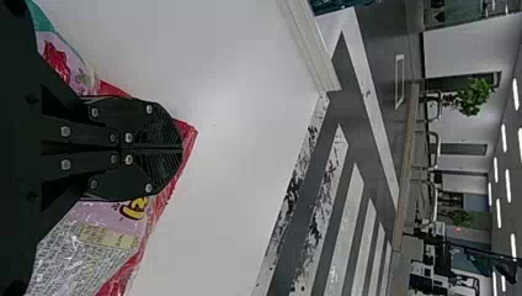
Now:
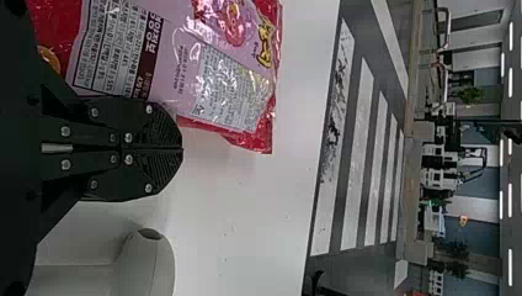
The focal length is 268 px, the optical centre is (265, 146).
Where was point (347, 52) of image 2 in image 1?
[340, 155]
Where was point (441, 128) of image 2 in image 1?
[430, 247]
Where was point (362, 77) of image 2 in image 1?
[352, 180]
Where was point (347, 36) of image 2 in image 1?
[342, 140]
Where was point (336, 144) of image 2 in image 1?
[315, 248]
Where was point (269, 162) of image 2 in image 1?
out of view
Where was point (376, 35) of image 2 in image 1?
[370, 144]
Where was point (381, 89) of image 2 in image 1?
[370, 196]
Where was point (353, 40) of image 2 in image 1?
[347, 144]
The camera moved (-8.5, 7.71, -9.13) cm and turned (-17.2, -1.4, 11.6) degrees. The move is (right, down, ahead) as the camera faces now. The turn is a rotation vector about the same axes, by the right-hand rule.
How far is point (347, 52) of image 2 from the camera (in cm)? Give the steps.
Same point in image 1: (340, 155)
Lens distortion: small
With the camera's turn undone = (340, 155) rotated by (17.2, 1.4, -11.6) degrees = (343, 56)
Shift in x = 343 - 347 = -4 px, too small to triangulate
Depth ≈ 278.2 cm
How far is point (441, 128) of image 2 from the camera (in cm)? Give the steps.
Same point in image 1: (430, 247)
Lens distortion: small
With the camera's turn undone = (430, 247) rotated by (17.2, 1.4, -11.6) degrees = (440, 130)
Shift in y = 130 - 128 = 2 px, too small to triangulate
Depth ≈ 774.5 cm
